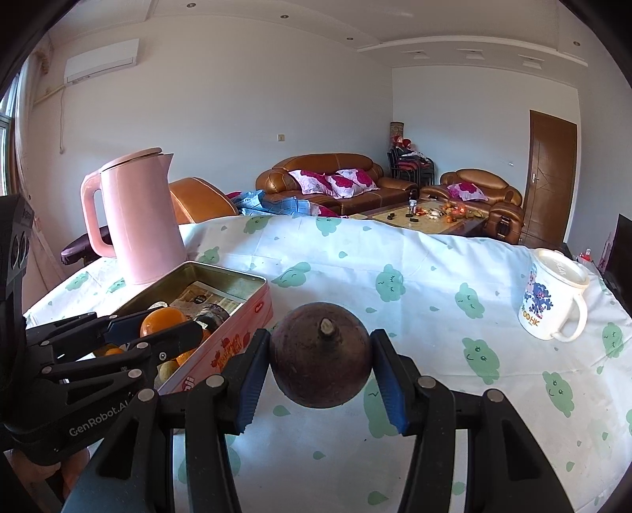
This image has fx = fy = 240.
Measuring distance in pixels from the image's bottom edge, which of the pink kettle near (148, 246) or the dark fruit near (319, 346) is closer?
the dark fruit
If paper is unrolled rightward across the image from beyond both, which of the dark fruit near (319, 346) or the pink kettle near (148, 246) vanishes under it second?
the dark fruit
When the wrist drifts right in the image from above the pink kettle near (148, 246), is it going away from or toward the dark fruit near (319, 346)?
toward
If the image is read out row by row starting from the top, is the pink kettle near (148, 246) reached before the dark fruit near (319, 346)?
yes
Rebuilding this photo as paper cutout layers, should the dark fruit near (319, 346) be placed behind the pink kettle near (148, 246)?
no
